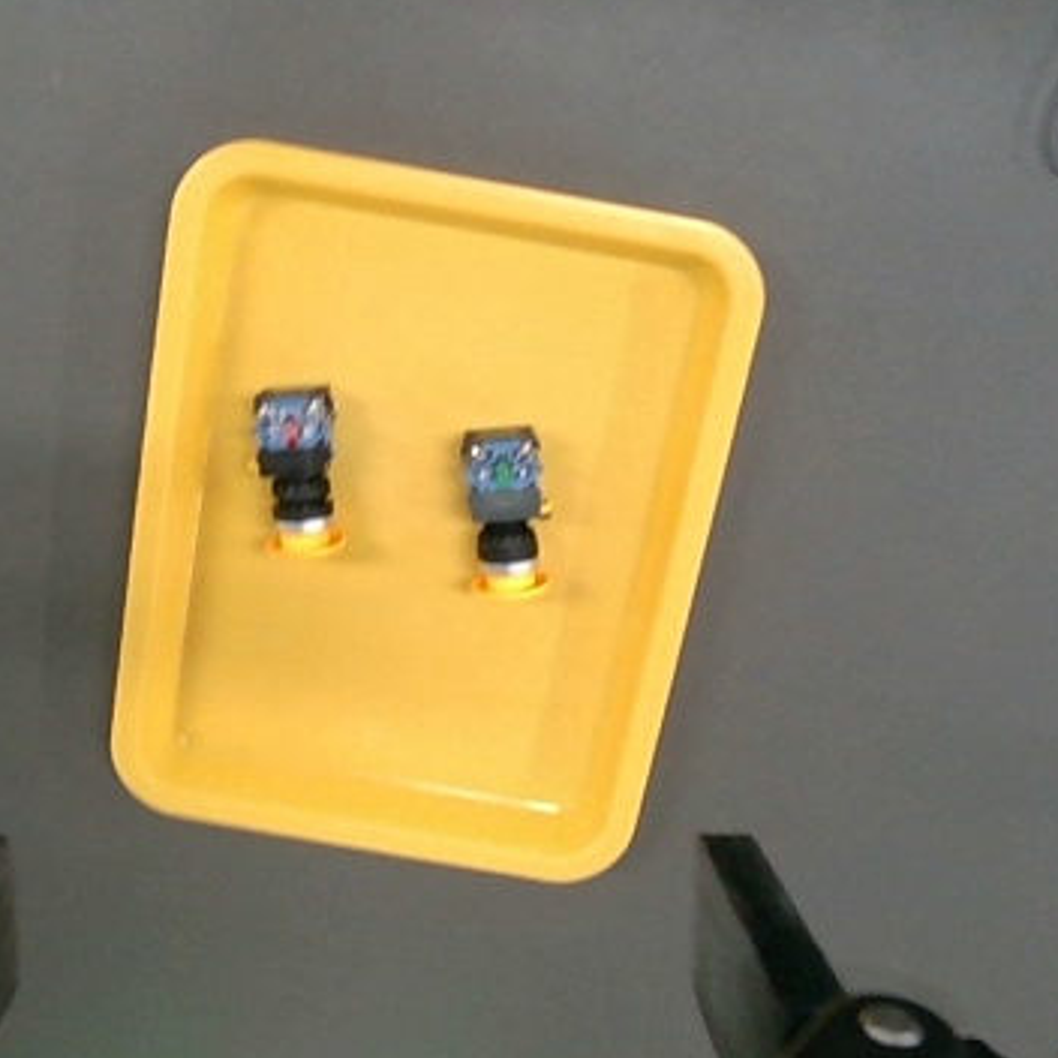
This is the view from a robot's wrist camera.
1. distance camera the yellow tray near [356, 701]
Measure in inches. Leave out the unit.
23.5
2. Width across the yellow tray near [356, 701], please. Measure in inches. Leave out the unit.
10.3
